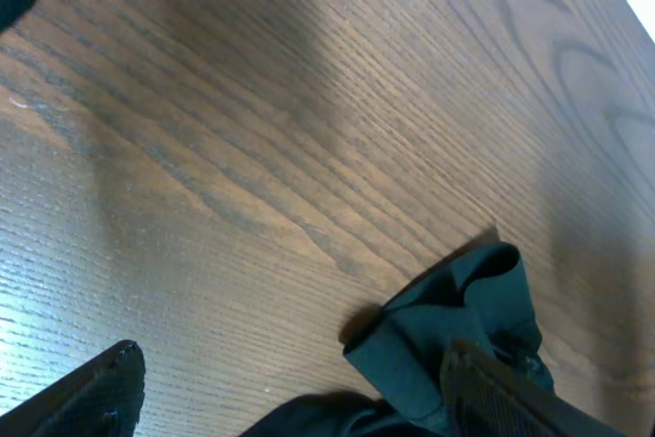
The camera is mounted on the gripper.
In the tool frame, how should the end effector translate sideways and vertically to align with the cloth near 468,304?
Right 0.138 m / down 0.114 m.

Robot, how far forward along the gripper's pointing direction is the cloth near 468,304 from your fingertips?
About 0.165 m.

